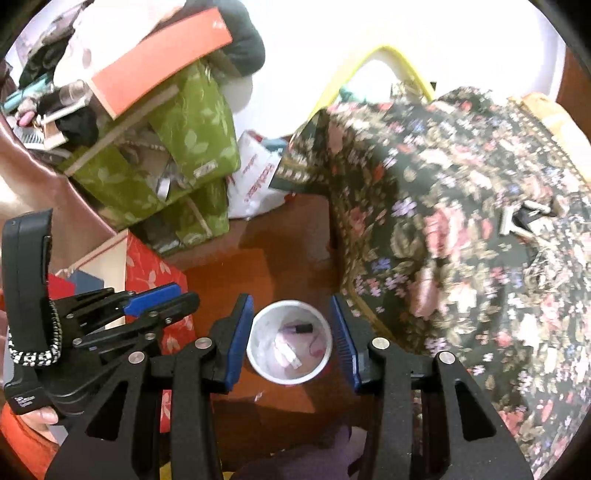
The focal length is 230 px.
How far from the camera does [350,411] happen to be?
0.491 metres

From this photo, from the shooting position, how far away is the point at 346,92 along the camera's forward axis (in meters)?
0.685

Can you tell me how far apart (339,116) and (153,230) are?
0.758 metres

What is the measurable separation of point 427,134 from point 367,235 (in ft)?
0.617

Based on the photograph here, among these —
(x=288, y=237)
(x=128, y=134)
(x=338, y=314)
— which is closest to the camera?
(x=338, y=314)

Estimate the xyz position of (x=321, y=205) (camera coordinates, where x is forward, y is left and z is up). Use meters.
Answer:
(0.855, -0.128, 0.146)

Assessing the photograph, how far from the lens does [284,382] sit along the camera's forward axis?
40.6cm

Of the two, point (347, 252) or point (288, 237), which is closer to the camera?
point (347, 252)

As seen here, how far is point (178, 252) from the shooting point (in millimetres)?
857

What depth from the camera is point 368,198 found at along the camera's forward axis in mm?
291

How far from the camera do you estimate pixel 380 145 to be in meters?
0.255

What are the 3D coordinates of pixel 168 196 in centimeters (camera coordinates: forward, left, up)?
(54.0, 31.8, 12.8)

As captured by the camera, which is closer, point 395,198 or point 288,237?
point 395,198

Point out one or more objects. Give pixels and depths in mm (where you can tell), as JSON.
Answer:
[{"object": "pink wrapper", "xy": [318, 347]}, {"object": "white tube", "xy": [287, 352], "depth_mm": 591}]

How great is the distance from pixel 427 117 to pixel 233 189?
26.79 inches

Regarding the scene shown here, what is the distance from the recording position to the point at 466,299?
179 mm

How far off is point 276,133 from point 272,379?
3.130 feet

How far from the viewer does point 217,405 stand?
21.65 inches
